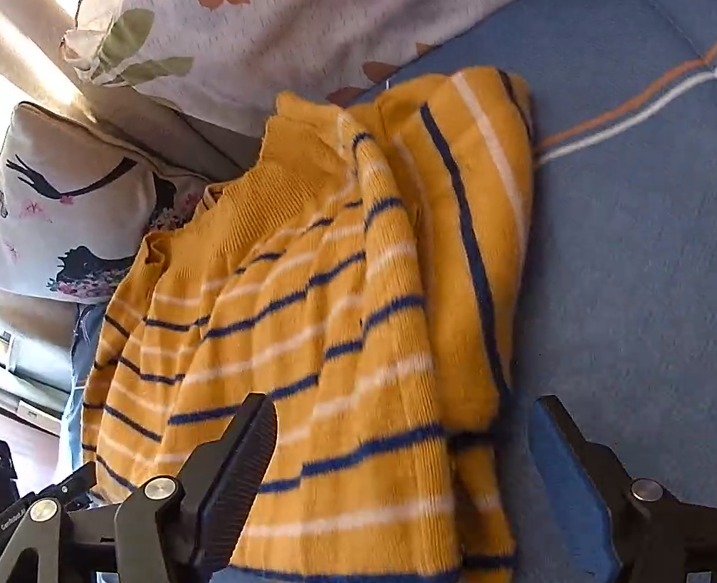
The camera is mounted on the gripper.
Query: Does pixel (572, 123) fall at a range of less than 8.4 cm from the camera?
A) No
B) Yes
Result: A) No
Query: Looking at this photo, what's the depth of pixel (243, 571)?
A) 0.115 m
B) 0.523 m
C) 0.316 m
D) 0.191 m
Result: D) 0.191 m
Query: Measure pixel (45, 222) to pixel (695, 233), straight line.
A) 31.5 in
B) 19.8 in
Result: B) 19.8 in
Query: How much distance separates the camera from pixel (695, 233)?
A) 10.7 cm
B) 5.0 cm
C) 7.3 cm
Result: A) 10.7 cm
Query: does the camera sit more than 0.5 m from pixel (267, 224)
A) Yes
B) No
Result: B) No
